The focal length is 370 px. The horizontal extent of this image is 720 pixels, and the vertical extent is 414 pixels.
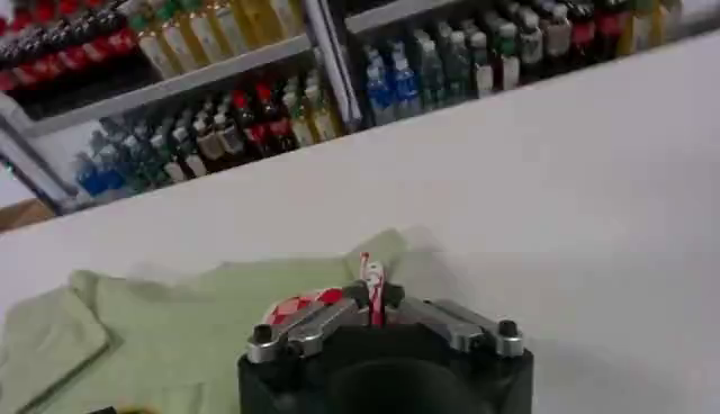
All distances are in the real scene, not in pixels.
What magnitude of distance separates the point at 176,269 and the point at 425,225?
0.198 meters

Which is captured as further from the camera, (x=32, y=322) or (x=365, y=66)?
(x=365, y=66)

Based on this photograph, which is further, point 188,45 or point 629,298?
point 188,45

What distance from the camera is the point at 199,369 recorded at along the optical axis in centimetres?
22.0

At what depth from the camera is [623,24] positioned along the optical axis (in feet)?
3.279

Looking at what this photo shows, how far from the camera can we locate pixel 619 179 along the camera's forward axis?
239mm

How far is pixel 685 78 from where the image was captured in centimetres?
29.7

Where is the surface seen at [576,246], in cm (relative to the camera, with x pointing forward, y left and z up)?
(21.2, -12.1, -1.9)

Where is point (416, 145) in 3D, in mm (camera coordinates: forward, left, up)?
(328, -46, 60)

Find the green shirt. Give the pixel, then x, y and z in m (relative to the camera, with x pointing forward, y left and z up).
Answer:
[191, 315], at (0.253, 0.118, -0.069)

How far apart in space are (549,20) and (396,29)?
0.434m

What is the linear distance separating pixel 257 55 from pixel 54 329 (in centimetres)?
86.3

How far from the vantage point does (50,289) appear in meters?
0.321

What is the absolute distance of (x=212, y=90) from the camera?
1255mm

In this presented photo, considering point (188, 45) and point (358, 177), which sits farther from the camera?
point (188, 45)

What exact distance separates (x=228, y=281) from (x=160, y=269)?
7.4 cm

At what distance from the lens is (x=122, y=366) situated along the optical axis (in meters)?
0.240

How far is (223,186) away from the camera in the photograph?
366 millimetres
